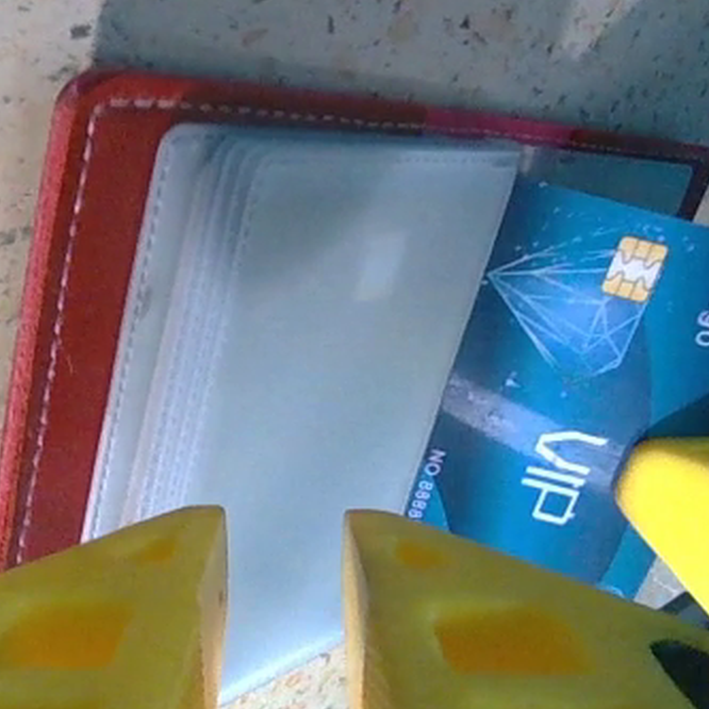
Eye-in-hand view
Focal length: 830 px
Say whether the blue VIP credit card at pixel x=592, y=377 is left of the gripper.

No.

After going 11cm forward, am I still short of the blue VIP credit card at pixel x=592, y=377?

No.

